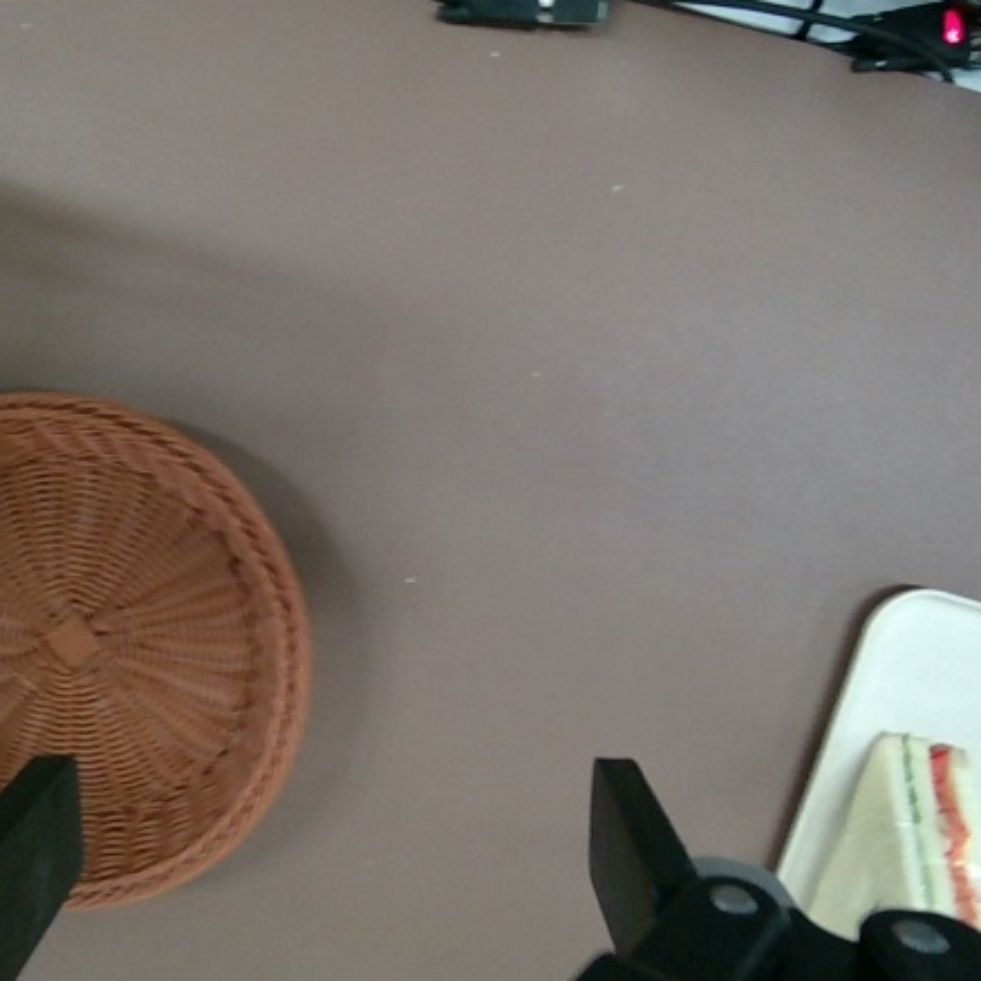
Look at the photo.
Operator: Relative to my gripper, is the basket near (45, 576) on the left or the right?
Robot: Left.
Operator: How far into the scene is the basket, counting from the camera (centimetres)?
Robot: Roughly 51.3 cm.
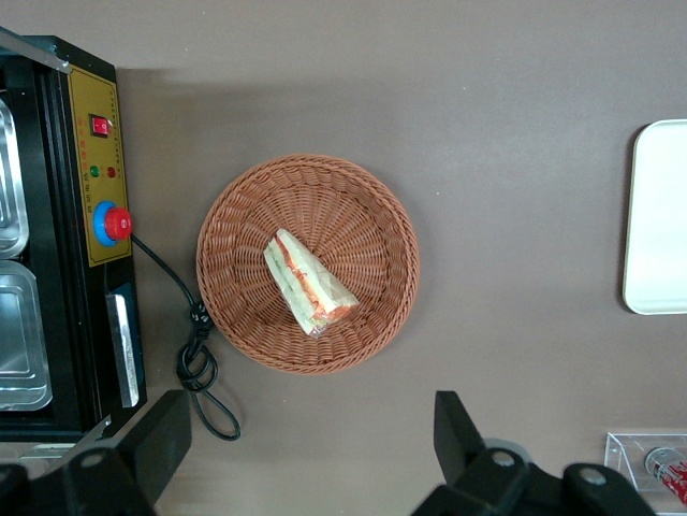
Operator: Relative to my gripper, is the basket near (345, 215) on the left or the right?
Robot: Right.
Operator: How far into the scene is the sandwich, counting from the camera (centimetres)?
Robot: Roughly 48.8 cm.
